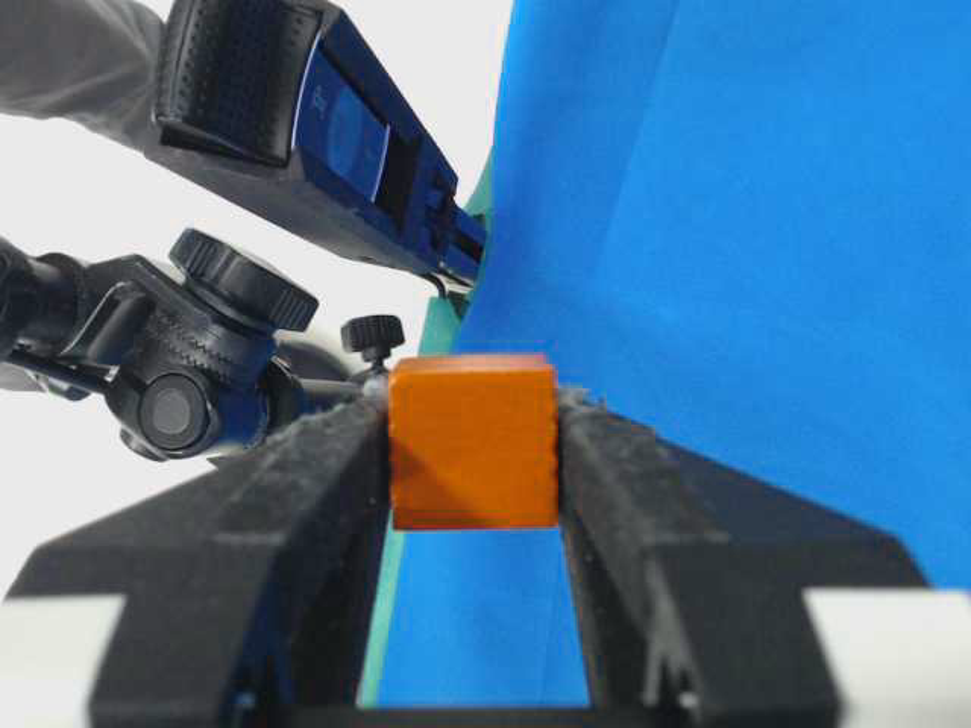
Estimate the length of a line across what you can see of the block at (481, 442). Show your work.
Real span ≈ 2.3 cm
Endpoints: (390, 442), (557, 442)
Span in the image = 557 − 390 = 167 px
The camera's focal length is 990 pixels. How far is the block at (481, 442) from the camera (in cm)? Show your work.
Distance = focal length × real span ÷ span in the image = 990 × 2.3 ÷ 167 = 13.6 cm
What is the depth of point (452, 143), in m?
0.434
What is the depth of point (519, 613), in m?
0.400
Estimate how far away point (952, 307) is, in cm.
36.8
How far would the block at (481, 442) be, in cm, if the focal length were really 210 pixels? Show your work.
Distance = focal length × real span ÷ span in the image = 210 × 2.3 ÷ 167 = 2.9 cm
